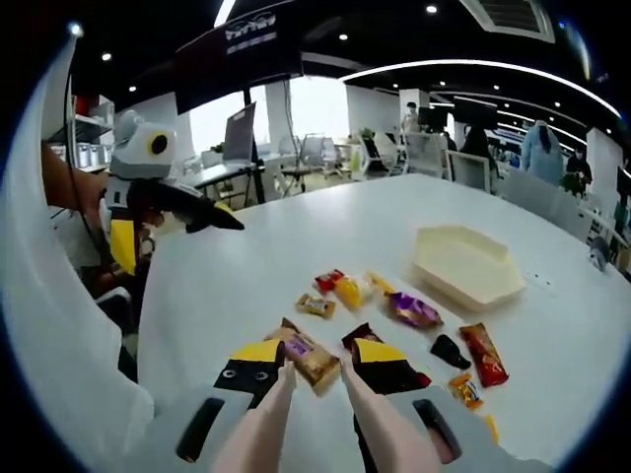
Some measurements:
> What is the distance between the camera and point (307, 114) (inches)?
170.9 inches.
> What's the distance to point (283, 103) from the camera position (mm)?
3988 millimetres.
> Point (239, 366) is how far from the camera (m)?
0.071 metres.
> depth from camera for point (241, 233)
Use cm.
45.0 centimetres.
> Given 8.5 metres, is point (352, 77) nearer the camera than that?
Yes.
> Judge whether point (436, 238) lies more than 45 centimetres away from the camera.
No.
